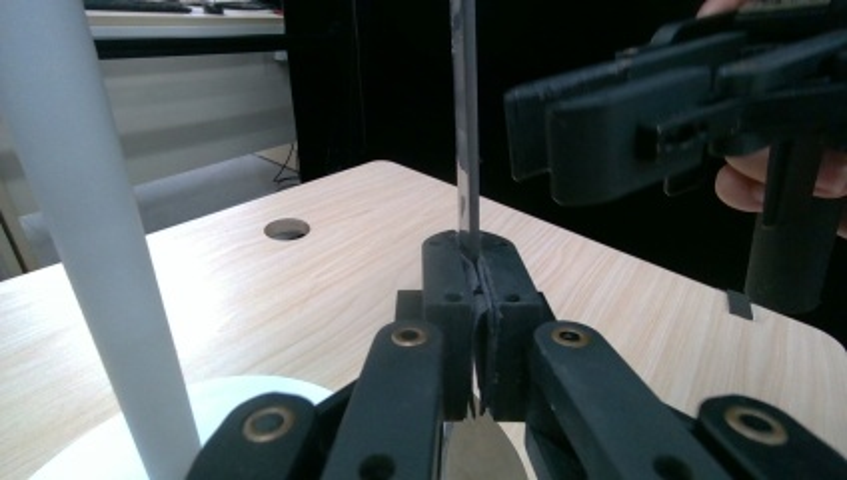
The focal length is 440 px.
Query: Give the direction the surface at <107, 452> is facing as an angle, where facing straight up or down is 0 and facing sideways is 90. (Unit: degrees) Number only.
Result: 3
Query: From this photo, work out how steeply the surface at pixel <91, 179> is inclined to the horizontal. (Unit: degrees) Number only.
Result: 88
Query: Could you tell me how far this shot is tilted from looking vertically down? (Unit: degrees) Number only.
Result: 60
